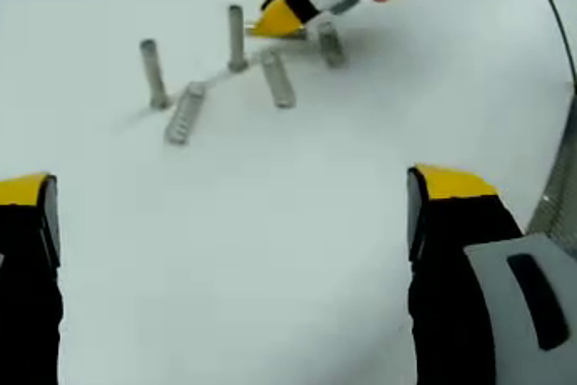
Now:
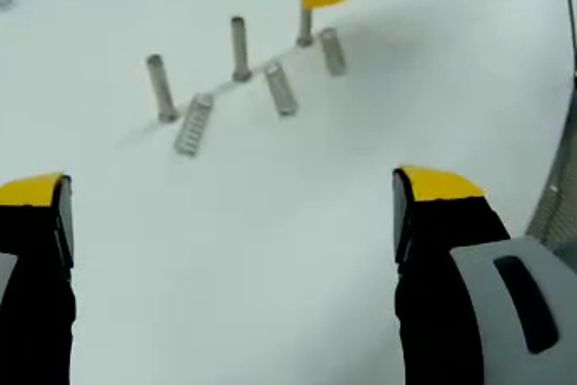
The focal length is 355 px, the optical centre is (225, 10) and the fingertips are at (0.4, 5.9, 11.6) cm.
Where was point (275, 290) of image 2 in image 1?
[268, 287]
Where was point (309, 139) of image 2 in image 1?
[305, 131]
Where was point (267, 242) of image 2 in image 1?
[259, 237]
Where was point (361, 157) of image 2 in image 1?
[358, 153]
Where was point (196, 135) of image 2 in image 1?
[188, 124]
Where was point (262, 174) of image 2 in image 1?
[255, 166]
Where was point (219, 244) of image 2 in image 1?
[209, 237]
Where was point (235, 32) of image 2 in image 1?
[232, 21]
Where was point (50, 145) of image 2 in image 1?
[40, 129]
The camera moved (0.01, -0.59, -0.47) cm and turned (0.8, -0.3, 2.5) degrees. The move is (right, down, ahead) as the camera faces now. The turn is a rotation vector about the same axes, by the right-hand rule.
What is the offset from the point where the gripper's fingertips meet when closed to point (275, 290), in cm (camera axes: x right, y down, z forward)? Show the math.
Same point in image 1: (268, 287)
Lens distortion: too large to triangulate
Depth ≈ 14.4 cm
Right of the camera ≈ 2.7 cm
Down from the camera ≈ 15.0 cm
From the fingertips = (right, down, depth) − fingertips = (2.7, 15.0, 14.4) − (0.4, 5.9, 11.6) = (2.3, 9.1, 2.8) cm
Between the fingers? no
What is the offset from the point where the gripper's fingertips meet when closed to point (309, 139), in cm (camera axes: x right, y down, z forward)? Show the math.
Same point in image 1: (305, 131)
Lens distortion: small
With the camera's turn undone = (305, 131) rotated by (-0.8, 0.3, -2.5) degrees = (313, 133)
Disparity in y = 133 − 139 = -6 px, too small to triangulate
Depth ≈ 23.7 cm
Right of the camera ≈ 6.0 cm
Down from the camera ≈ 9.2 cm
From the fingertips = (right, down, depth) − fingertips = (6.0, 9.2, 23.7) − (0.4, 5.9, 11.6) = (5.6, 3.3, 12.1) cm
Between the fingers? no
